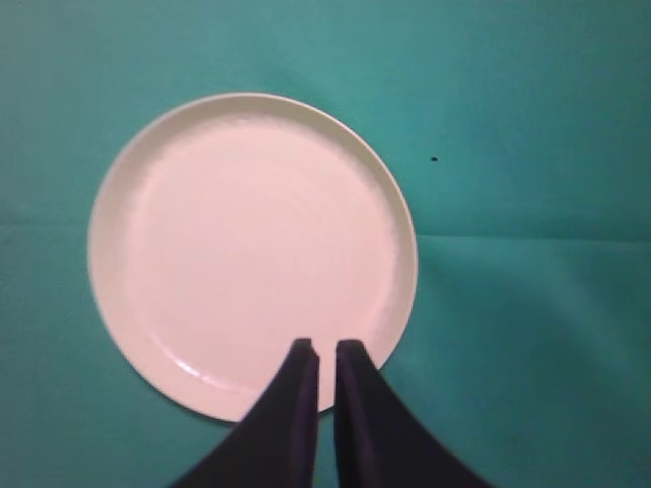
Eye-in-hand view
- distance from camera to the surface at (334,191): 32.1 cm.
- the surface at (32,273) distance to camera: 33.9 cm.
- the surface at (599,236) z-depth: 31.8 cm.
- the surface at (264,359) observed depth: 33.3 cm.
